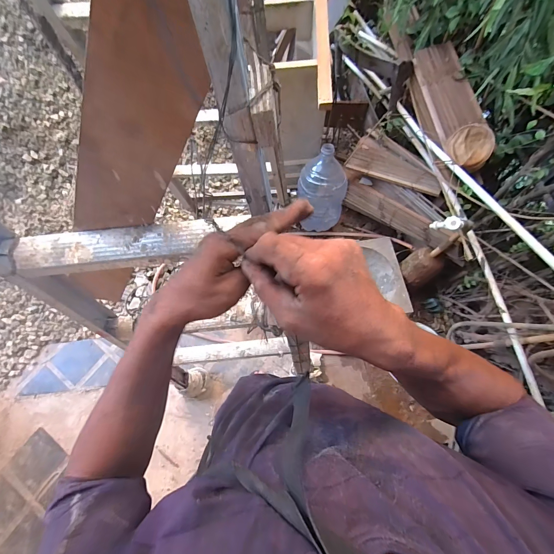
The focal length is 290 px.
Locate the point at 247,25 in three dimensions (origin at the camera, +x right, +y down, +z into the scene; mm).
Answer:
(-58, -499, 571)

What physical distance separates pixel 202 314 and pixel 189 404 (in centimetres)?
133.3

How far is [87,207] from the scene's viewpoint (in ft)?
1.220

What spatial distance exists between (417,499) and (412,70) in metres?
1.501

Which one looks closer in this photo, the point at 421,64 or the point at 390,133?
the point at 421,64

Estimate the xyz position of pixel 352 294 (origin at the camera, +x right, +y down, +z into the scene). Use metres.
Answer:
(0.056, 0.013, 0.212)

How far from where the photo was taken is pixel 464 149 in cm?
108.3

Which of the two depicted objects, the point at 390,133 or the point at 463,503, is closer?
the point at 463,503

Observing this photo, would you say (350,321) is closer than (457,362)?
Yes

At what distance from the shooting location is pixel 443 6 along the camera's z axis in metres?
1.103

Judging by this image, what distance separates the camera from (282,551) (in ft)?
0.554

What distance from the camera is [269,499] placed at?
19.9 centimetres

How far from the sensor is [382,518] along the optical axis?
0.577ft

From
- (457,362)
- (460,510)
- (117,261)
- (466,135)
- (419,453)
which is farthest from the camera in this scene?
(466,135)

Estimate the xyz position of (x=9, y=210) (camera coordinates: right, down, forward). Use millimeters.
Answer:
(-1327, -329, 1424)

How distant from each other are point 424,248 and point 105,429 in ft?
4.384

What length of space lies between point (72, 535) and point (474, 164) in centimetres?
138.0

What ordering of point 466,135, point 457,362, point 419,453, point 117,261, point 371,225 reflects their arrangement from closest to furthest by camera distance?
point 419,453, point 457,362, point 117,261, point 466,135, point 371,225

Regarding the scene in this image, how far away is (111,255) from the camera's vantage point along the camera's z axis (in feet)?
1.317

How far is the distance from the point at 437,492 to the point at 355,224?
1576 millimetres

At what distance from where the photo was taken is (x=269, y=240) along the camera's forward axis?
21.9 cm

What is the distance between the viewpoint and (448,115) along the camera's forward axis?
1.125m

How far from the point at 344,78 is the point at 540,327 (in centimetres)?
177.7
